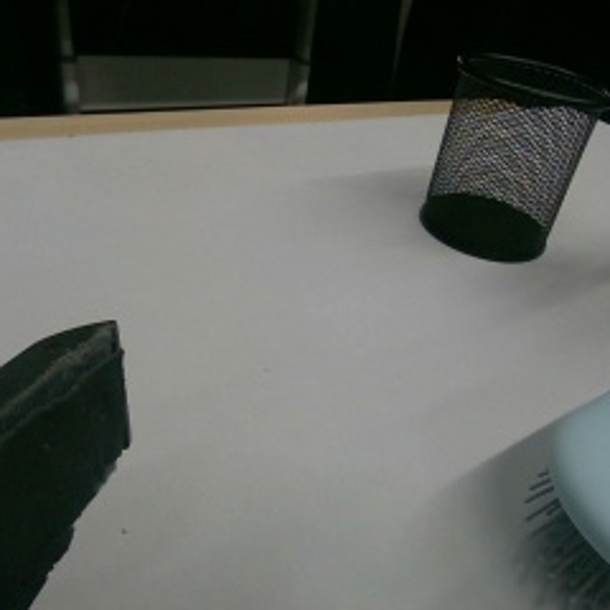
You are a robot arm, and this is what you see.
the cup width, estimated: 7.3cm
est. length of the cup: 12.0cm
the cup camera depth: 28.1cm
